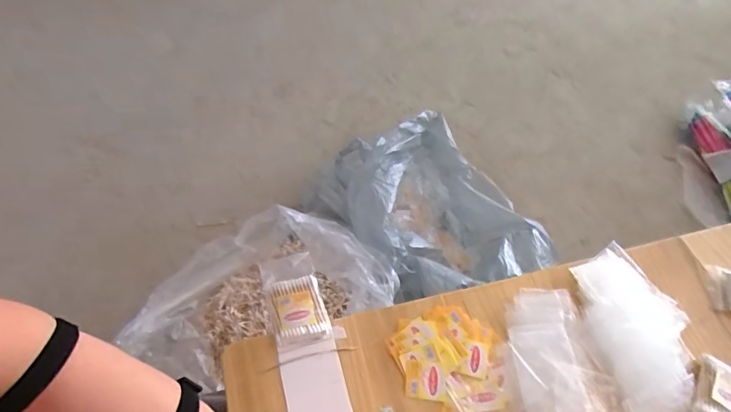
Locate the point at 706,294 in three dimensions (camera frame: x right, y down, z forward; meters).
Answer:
(0.427, 0.111, 0.573)

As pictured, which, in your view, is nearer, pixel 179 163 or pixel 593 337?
pixel 593 337

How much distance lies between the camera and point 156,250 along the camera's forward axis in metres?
1.248

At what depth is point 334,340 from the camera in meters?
0.499

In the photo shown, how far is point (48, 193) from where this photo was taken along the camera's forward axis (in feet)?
3.983

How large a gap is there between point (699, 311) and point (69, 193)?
1.381 metres

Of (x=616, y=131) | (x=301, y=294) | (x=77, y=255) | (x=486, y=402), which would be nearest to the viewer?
(x=486, y=402)

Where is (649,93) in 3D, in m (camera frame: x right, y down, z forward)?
(1.025, -0.405, 1.652)

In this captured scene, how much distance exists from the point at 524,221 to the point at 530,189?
356 millimetres

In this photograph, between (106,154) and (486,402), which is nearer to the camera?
(486,402)

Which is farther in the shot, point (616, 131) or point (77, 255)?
point (616, 131)

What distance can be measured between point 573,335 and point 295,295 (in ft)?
1.040

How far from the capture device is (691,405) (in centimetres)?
48.3

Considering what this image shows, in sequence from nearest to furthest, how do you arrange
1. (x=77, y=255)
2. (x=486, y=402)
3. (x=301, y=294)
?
(x=486, y=402) → (x=301, y=294) → (x=77, y=255)

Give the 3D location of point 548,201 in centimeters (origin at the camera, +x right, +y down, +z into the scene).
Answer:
(52.4, -1.4, 131.0)

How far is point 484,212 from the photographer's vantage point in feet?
3.574

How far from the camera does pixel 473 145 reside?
4.566ft

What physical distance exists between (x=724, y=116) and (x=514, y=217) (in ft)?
3.136

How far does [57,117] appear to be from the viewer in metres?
1.190

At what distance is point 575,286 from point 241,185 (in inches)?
42.28

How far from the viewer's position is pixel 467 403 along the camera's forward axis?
18.54 inches

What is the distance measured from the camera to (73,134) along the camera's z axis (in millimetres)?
1228

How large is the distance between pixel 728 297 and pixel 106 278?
4.334 feet
